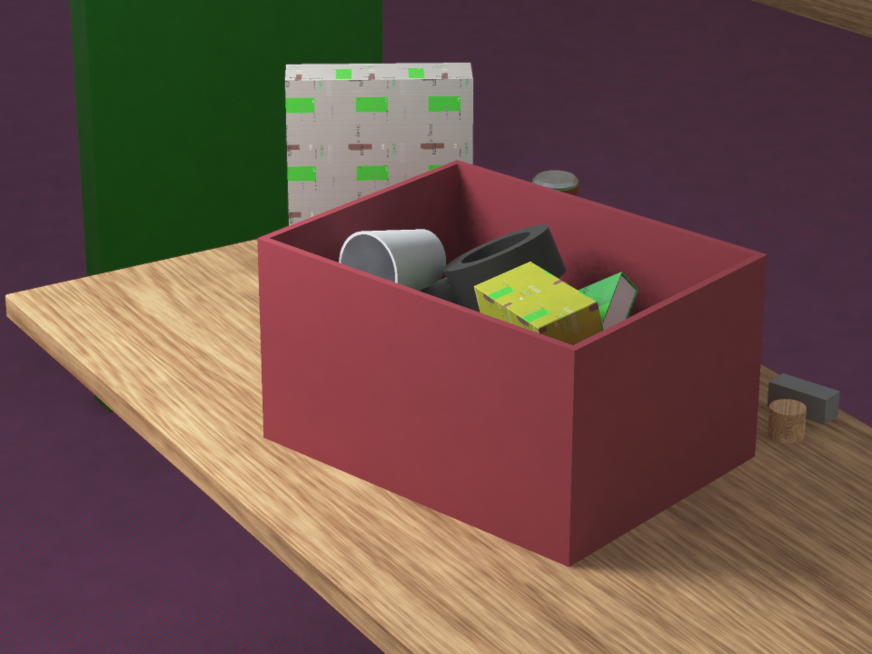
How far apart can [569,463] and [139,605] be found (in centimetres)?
164.1

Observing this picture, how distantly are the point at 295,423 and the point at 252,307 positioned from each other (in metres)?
0.37

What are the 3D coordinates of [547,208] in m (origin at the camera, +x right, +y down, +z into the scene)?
(0.116, -0.123, 2.530)

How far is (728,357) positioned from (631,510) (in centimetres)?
18.4

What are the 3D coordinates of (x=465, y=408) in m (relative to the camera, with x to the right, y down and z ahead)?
(0.028, 0.076, 2.277)

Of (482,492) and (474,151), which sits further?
(474,151)

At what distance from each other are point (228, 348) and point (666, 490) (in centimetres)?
58.6

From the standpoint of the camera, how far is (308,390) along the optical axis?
2.42 m

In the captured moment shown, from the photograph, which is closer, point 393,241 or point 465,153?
point 393,241

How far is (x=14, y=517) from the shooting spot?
397.2cm

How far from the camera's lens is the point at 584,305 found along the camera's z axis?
2244 mm

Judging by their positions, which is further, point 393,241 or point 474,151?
point 474,151

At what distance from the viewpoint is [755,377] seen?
2.41 meters

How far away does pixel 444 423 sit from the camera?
7.556 ft

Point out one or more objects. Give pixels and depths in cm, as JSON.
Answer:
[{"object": "cylinder", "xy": [787, 421], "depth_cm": 247.1}, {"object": "block", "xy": [807, 395], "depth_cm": 252.1}]

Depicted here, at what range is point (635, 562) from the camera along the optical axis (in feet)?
7.41

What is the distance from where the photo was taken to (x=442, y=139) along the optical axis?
8.614 feet

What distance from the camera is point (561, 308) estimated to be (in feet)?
7.38
